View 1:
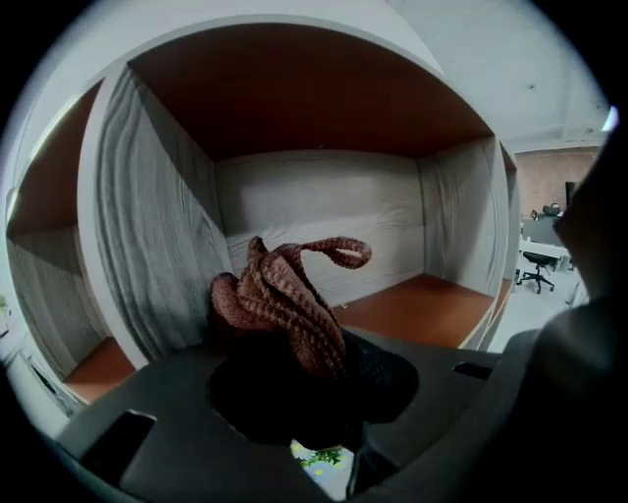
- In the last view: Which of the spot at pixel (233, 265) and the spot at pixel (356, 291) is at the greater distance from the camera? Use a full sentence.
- Between the spot at pixel (233, 265) and the spot at pixel (356, 291), the greater distance from the camera belongs to the spot at pixel (356, 291).
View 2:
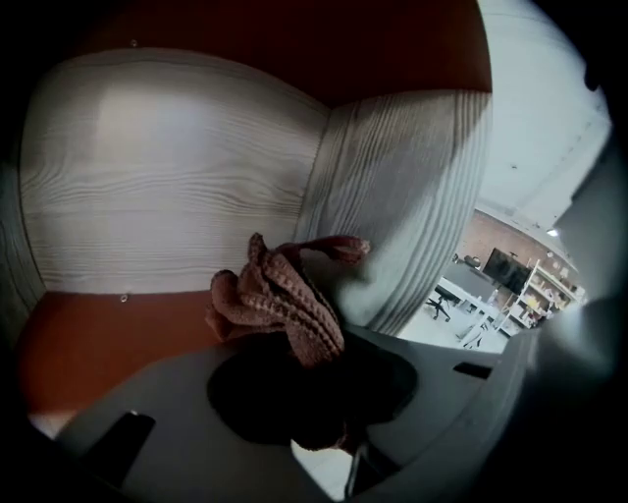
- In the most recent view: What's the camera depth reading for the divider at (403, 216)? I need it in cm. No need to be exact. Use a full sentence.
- The divider at (403, 216) lies at roughly 7cm from the camera.
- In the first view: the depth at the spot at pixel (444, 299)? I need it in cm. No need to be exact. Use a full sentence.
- From where the picture was taken, the spot at pixel (444, 299) is about 16cm away.
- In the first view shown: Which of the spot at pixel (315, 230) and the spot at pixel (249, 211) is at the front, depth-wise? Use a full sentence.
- From the camera's viewpoint, the closer of the spot at pixel (315, 230) and the spot at pixel (249, 211) is the spot at pixel (249, 211).
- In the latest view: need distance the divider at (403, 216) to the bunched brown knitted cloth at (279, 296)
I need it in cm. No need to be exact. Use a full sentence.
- The segment joining the divider at (403, 216) and the bunched brown knitted cloth at (279, 296) has a length of 7cm.
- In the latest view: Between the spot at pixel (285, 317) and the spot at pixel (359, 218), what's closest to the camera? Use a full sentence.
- Comparing the spot at pixel (285, 317) with the spot at pixel (359, 218), the nearer to the camera is the spot at pixel (285, 317).
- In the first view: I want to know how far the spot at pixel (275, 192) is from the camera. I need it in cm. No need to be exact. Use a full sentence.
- From the look of it, the spot at pixel (275, 192) is 16cm from the camera.
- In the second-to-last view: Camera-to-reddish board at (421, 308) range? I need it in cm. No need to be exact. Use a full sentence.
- Relative to the camera, the reddish board at (421, 308) sits at a depth of 16cm.
